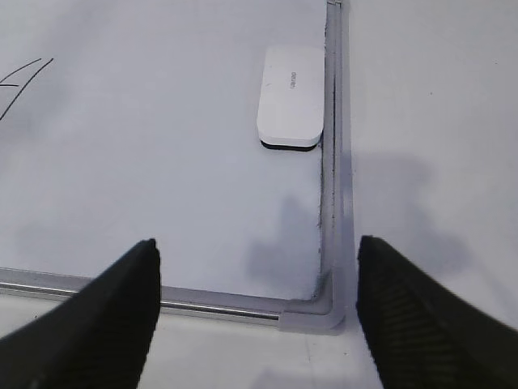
Along the gripper's forward direction, how far do the fingertips have left to the white rounded-rectangular plastic eraser at 290,115?
=> Approximately 266 millimetres
What's the left-right separation from the fingertips to the white rounded-rectangular plastic eraser at 290,115?
=> 36 millimetres to the right
